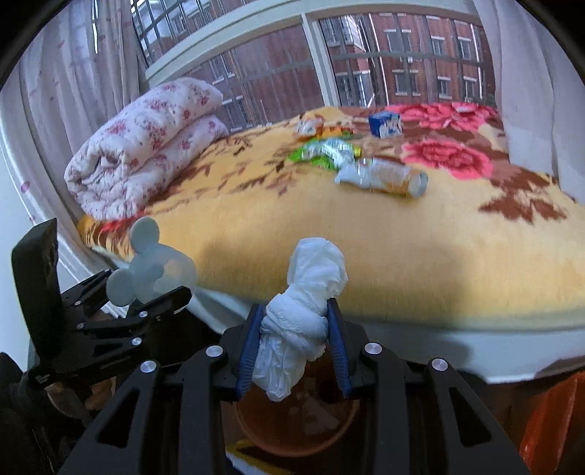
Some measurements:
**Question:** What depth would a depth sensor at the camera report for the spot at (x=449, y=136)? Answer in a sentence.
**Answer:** The distance from the camera to the spot at (x=449, y=136) is 0.402 m.

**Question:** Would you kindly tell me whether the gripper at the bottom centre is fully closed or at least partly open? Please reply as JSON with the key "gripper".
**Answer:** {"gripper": "partly open"}

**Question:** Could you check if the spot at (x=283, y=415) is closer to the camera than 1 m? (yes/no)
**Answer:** yes

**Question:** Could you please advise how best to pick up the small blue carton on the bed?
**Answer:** Grip its sides gently, without crushing.

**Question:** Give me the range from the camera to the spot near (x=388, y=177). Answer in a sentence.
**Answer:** In this image, the depth of the spot near (x=388, y=177) is roughly 0.276 m.

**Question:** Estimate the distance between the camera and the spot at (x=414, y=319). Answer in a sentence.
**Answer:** From where the picture was taken, the spot at (x=414, y=319) is about 0.184 m away.

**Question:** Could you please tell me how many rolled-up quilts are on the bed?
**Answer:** Just one

